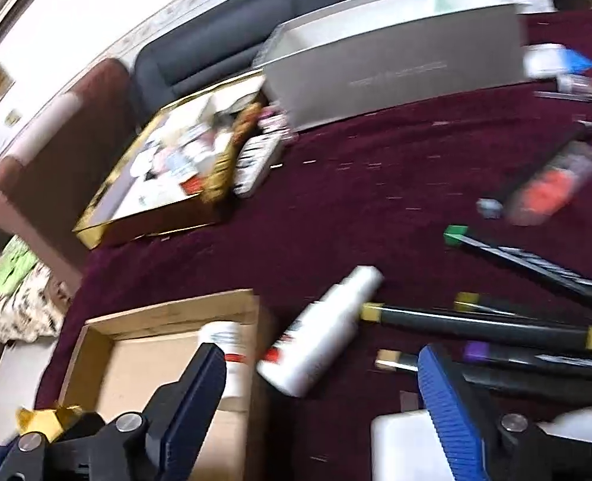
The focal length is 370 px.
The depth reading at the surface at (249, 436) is 7.2 inches.
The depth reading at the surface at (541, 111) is 10.8 inches.
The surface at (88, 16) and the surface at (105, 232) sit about 64.9 inches from each other.
